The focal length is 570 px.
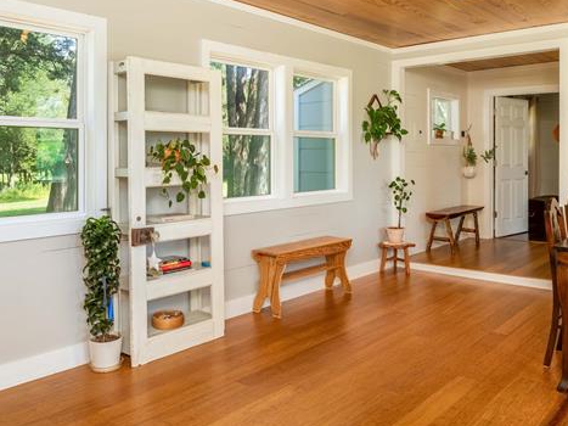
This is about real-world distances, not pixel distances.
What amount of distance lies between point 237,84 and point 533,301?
3.14 metres

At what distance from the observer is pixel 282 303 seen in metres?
5.03

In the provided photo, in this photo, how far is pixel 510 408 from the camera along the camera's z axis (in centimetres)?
299

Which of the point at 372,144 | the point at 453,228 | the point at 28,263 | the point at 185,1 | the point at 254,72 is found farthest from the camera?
the point at 453,228

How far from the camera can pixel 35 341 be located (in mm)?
3372

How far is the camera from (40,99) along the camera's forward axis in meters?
3.38

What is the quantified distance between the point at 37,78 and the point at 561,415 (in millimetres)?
3375

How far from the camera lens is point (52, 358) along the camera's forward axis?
11.3ft

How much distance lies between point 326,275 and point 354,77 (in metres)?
2.05

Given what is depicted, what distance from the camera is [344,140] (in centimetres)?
578

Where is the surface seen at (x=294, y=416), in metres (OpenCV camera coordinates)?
(0.05, 0.98, 2.91)

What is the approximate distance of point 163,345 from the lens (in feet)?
12.2

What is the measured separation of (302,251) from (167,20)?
7.04 feet

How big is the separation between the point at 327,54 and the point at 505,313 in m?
2.80

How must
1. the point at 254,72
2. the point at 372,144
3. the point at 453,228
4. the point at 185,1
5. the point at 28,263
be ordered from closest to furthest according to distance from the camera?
the point at 28,263 < the point at 185,1 < the point at 254,72 < the point at 372,144 < the point at 453,228

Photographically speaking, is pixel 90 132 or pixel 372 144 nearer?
pixel 90 132

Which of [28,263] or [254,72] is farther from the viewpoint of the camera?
[254,72]

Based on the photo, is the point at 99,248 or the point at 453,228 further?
the point at 453,228

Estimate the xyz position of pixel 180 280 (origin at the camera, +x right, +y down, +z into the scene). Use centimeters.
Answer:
(-69, 43, 384)

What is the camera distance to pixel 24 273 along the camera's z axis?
3.29 metres

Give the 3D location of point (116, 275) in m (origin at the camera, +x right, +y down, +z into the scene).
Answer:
(-1.02, 0.37, 3.49)

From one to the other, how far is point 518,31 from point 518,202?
3.98m

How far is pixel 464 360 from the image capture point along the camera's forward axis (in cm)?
365
